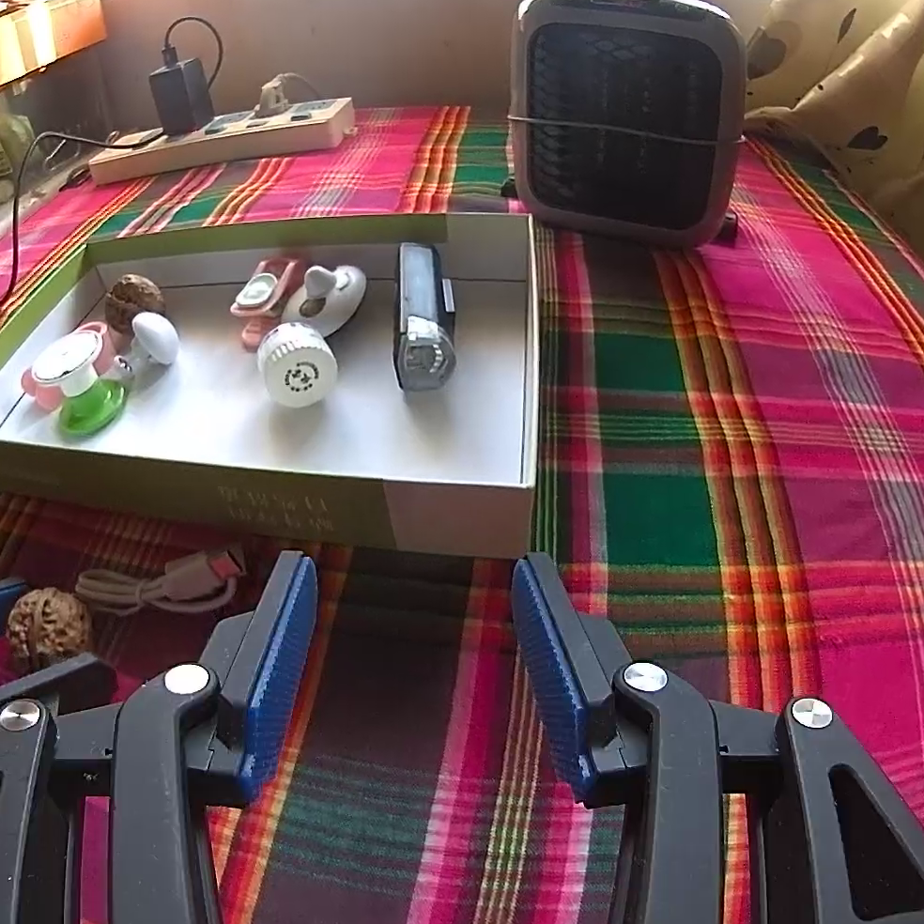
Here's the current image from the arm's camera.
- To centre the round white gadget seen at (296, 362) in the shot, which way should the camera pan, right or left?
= left
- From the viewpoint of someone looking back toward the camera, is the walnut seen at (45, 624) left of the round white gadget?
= no
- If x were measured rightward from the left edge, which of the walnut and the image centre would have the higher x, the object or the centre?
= the centre
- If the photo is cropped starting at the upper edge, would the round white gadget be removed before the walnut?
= yes
